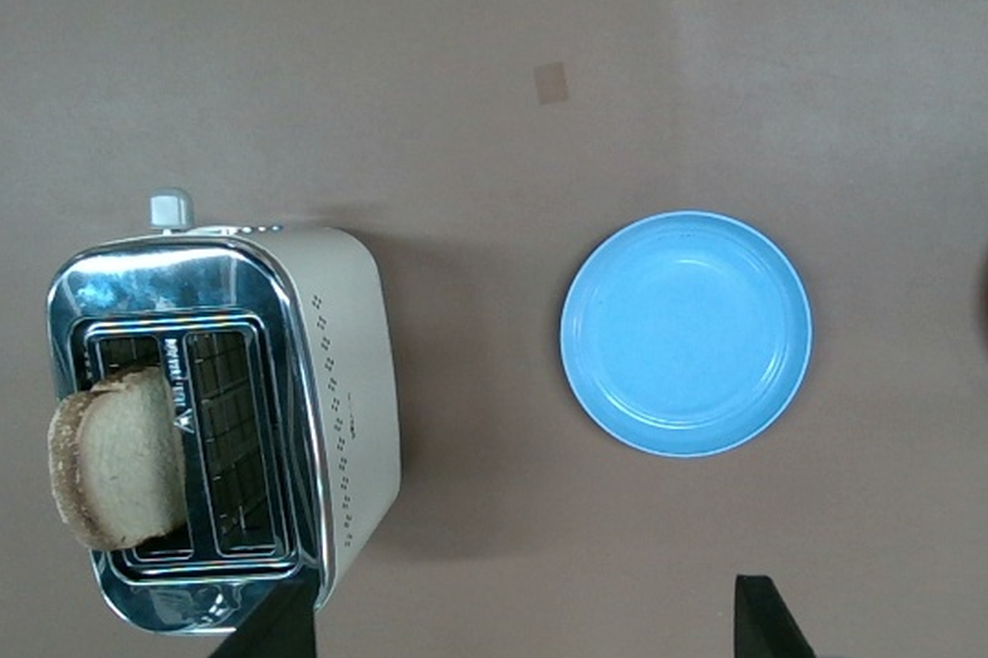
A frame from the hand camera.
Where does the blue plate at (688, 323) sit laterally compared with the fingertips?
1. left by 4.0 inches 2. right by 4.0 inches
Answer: 2
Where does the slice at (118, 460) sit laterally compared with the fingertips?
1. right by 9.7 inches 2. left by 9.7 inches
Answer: 2
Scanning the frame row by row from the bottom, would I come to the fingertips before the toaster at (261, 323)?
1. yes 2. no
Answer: 1
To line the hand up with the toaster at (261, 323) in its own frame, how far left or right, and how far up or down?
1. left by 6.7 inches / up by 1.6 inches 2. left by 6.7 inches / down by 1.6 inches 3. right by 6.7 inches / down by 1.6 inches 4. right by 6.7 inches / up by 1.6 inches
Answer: 1
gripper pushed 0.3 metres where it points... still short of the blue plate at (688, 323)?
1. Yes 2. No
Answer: 1
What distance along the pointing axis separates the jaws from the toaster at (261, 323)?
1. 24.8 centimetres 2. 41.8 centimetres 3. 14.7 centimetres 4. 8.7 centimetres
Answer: 1
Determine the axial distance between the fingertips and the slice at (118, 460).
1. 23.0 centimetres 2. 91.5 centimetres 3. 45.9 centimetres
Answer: 1
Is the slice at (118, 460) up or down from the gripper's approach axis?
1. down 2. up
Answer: 1
